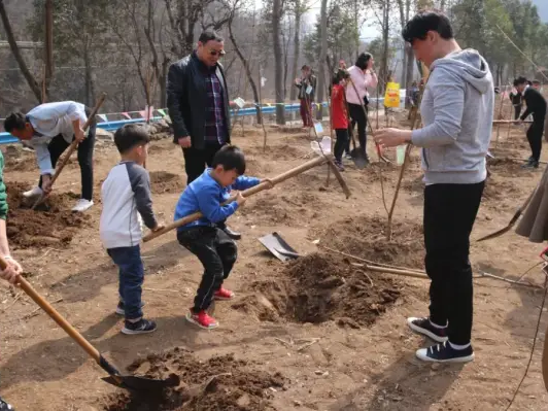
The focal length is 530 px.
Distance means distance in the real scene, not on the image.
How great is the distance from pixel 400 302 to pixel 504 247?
6.64ft

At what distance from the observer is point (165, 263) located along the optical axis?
4.62m

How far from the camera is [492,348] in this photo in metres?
3.19

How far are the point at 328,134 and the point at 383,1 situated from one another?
16782 millimetres

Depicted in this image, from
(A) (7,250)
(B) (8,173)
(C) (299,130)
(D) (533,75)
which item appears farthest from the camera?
(D) (533,75)

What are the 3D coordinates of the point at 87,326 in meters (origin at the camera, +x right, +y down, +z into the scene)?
(-1.23, 0.80, 3.50)

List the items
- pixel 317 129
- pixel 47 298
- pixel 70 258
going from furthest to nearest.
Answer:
pixel 317 129 → pixel 70 258 → pixel 47 298

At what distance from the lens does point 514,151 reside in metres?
11.1

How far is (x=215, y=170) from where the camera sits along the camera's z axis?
3.40 m

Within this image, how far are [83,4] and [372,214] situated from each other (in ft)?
48.4

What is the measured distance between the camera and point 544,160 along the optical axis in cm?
1051

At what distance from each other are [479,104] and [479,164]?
0.30 m

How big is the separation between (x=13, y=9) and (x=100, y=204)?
91.7 feet

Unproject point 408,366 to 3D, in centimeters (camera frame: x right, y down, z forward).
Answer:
(76, 90, 299)

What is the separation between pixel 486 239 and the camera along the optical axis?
5.20 m

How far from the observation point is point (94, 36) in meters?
18.2

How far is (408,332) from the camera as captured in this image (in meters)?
3.36

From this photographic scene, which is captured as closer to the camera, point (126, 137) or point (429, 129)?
point (429, 129)

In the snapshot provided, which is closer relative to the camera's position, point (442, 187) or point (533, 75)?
point (442, 187)

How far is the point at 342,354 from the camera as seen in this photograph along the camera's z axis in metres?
3.11

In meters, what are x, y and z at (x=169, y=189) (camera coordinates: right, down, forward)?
(-1.44, -0.23, 7.31)

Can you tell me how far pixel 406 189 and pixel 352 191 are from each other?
2.80 feet

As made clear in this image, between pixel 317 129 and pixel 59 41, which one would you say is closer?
pixel 317 129
